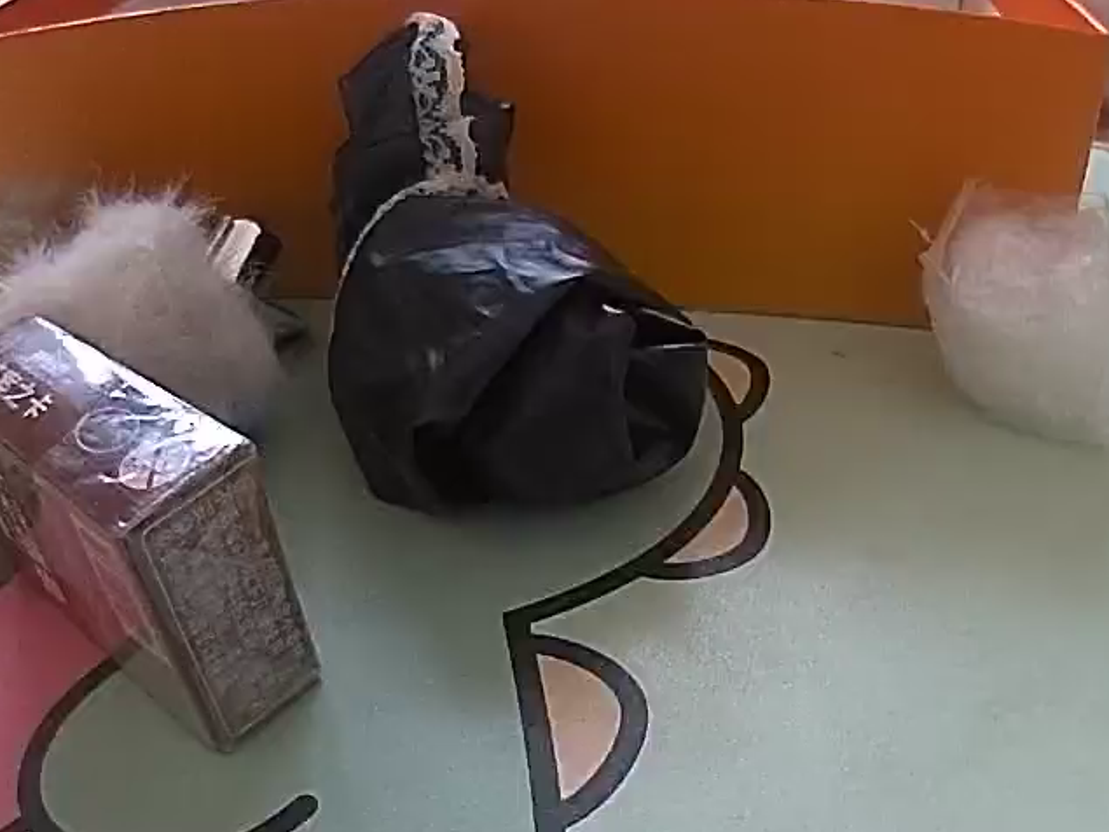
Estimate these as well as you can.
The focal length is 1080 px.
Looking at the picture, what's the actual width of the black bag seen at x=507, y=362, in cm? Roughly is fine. 4 centimeters.
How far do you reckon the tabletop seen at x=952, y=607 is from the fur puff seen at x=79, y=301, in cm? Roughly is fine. 14 centimeters.
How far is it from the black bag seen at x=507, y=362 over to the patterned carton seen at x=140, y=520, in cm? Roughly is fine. 6 centimeters.
